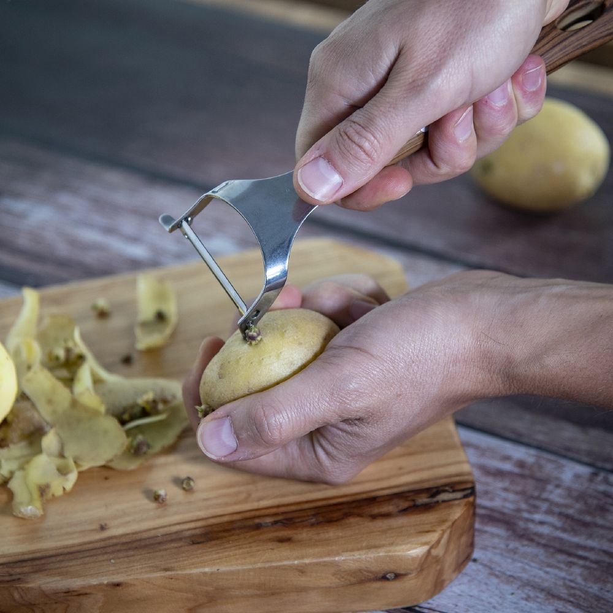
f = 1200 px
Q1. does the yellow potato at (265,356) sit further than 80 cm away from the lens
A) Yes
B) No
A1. B

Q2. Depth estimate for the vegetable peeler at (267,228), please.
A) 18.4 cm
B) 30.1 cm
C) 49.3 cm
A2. C

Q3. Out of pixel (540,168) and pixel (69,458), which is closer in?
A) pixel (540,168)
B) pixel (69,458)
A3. B

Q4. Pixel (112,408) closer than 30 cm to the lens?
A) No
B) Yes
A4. A

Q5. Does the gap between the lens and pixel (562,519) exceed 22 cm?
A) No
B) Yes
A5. B

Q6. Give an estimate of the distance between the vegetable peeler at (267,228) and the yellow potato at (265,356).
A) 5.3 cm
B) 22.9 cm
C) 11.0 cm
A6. A

